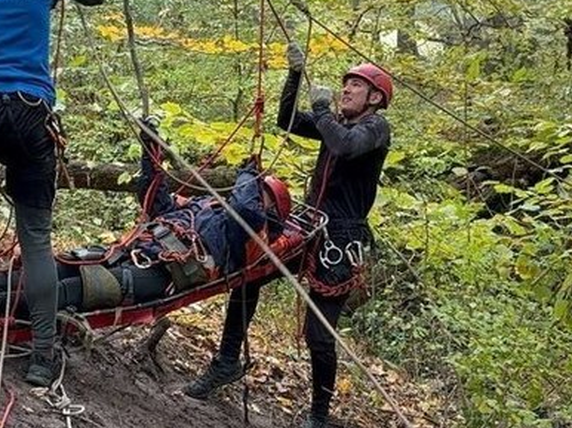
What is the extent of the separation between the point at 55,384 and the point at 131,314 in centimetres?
61

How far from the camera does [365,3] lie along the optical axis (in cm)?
1018

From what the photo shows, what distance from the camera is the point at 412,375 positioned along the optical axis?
743cm

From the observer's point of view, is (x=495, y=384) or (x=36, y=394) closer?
(x=36, y=394)

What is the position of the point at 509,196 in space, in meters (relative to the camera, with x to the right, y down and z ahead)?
(2.19, -0.17, 9.65)

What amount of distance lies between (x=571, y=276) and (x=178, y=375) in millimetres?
2332

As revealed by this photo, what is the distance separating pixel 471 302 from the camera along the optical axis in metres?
5.81

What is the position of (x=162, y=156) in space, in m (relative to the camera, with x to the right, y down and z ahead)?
(-0.68, -0.32, 5.55)

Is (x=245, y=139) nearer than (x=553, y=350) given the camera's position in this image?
No

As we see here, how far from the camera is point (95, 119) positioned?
28.2 ft

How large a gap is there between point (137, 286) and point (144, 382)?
0.64 m

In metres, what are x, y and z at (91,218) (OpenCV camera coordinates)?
(-1.75, 0.04, 9.06)

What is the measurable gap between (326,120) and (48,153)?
1.40 m

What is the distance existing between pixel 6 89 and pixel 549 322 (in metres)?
3.14

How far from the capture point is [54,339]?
4.70 metres

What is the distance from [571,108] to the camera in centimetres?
1130

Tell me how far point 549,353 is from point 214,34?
6400 millimetres

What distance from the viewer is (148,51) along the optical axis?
31.5 feet

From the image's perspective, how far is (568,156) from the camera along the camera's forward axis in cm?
549

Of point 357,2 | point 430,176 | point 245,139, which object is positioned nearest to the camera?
point 245,139

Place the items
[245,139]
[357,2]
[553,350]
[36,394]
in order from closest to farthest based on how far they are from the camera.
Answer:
[36,394]
[553,350]
[245,139]
[357,2]

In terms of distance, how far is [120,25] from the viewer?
30.7 ft

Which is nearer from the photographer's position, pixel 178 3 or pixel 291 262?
pixel 291 262
